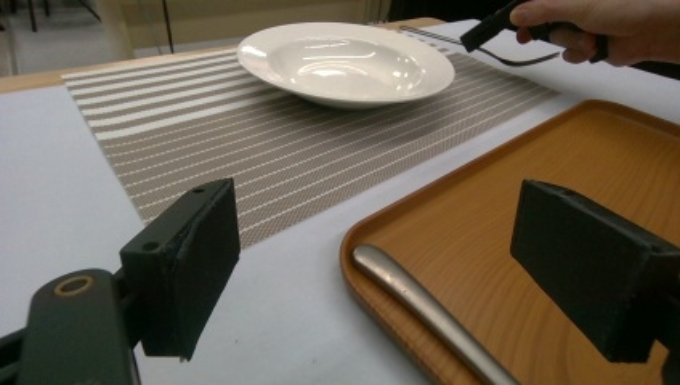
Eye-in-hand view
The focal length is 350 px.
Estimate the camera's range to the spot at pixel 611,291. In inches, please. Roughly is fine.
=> 3 in
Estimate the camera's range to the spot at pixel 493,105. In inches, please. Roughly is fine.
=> 15 in
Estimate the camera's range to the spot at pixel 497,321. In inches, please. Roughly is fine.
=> 7 in
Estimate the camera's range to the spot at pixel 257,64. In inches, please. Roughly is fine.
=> 13 in
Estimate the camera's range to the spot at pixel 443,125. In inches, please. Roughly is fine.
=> 13 in
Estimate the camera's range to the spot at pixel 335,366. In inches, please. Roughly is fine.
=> 6 in
